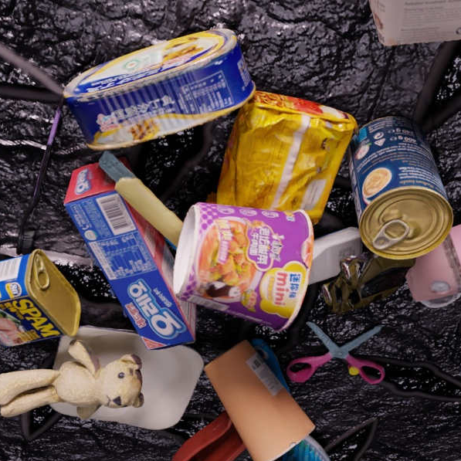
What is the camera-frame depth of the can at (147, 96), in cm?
56.5
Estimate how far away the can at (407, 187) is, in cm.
61.1
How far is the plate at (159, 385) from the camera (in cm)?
82.0
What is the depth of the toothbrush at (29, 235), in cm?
65.6
